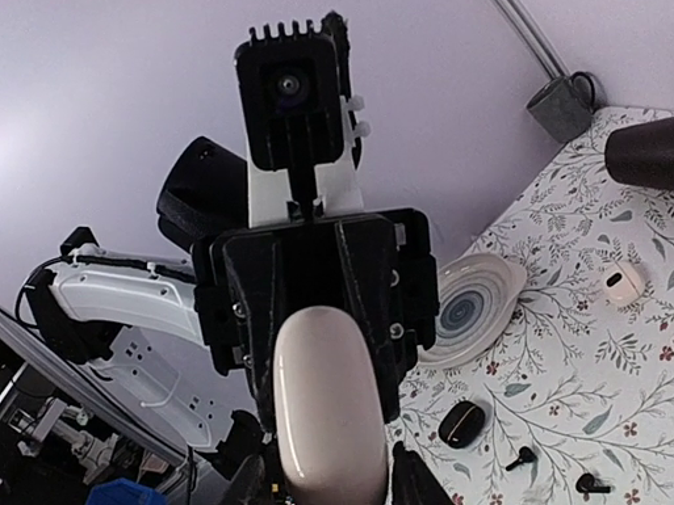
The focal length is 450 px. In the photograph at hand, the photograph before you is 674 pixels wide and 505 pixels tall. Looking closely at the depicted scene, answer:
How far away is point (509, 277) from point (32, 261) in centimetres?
74.5

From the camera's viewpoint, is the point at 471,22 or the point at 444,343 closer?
the point at 444,343

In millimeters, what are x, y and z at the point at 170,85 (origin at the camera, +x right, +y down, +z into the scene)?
(-248, -248, 605)

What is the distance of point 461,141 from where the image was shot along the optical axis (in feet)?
2.344

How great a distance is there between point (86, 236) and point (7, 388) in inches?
23.50

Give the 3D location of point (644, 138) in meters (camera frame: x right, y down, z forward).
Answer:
(0.355, -0.129, 0.422)

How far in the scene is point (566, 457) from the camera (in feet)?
1.118

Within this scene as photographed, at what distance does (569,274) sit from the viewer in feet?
1.619

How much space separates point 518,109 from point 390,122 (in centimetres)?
23.9

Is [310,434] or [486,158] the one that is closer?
[310,434]

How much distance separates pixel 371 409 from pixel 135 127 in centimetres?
65.3

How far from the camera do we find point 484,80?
2.259ft

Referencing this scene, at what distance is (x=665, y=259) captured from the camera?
39.1 centimetres

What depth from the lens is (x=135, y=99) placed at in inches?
23.61

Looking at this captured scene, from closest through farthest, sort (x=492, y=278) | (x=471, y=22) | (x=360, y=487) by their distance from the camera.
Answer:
(x=360, y=487)
(x=492, y=278)
(x=471, y=22)

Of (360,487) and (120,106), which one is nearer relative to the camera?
(360,487)

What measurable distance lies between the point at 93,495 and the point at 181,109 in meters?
0.857

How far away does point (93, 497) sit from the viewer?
809 millimetres

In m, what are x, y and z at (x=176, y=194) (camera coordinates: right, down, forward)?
(-0.090, -0.032, 0.239)

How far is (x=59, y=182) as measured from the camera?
0.614 m

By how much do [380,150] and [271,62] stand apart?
0.569 m

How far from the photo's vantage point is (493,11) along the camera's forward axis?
65.3cm

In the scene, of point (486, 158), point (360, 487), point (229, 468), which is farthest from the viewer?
point (486, 158)
